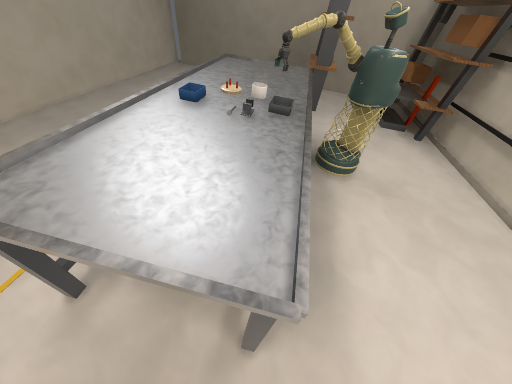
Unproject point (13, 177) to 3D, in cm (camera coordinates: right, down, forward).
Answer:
(-100.8, -6.0, 81.2)

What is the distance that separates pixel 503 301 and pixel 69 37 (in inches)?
238.50

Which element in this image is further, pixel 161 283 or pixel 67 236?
pixel 67 236

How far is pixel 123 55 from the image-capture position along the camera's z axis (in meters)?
4.021

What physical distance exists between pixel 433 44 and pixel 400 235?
4.987 meters

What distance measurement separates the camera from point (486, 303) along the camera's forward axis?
60.36 inches

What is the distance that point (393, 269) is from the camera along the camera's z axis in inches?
65.14

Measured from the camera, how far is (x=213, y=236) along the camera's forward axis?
71.9 centimetres

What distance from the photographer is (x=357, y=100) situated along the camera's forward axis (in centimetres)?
201.3

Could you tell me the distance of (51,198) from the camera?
29.88 inches

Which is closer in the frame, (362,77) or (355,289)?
(355,289)

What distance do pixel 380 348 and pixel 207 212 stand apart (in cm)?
141.8

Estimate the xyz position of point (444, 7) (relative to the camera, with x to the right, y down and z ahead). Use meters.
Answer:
(3.327, -3.257, 3.450)

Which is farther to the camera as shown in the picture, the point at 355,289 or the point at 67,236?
the point at 355,289

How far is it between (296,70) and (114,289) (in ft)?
10.598

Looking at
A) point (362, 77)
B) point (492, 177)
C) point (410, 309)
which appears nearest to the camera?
point (410, 309)

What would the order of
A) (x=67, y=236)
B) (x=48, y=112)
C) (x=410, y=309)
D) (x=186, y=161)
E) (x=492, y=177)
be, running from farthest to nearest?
(x=48, y=112) → (x=492, y=177) → (x=410, y=309) → (x=186, y=161) → (x=67, y=236)

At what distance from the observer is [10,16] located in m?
2.396

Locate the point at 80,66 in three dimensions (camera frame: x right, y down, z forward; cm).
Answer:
(-294.9, -210.9, 328.4)

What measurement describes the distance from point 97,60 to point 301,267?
16.200ft

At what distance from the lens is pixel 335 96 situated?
499.7cm

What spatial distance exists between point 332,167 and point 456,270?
58.16 inches

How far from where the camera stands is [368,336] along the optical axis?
128.3 centimetres
